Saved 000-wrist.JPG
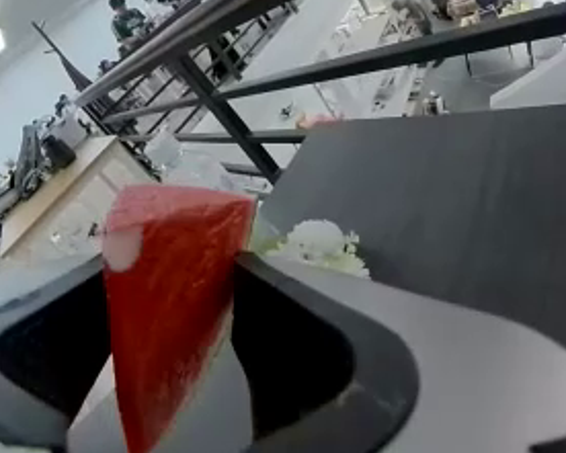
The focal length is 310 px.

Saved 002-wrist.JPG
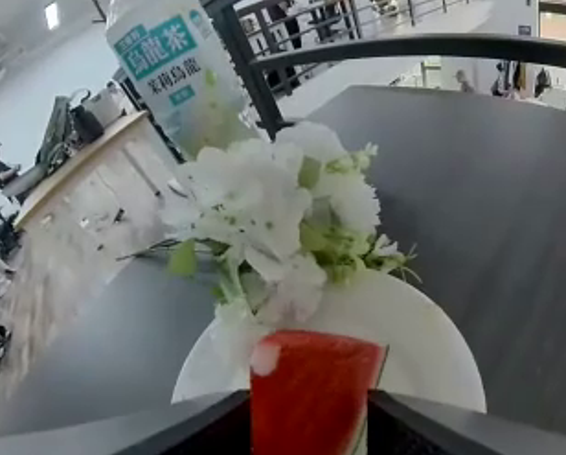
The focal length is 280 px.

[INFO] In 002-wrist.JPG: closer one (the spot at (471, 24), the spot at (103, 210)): The spot at (103, 210).
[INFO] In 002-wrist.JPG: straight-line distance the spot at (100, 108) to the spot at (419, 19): 443.7 centimetres.
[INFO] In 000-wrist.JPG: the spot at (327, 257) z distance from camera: 32.9 centimetres.
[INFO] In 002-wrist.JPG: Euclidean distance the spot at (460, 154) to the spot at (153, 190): 261.9 centimetres.
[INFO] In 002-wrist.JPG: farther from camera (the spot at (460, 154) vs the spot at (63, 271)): The spot at (63, 271).
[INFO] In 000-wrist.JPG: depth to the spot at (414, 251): 34.1 centimetres.
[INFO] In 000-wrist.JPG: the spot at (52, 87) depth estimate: 488.1 centimetres.
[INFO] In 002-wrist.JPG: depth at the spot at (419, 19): 352.9 centimetres.
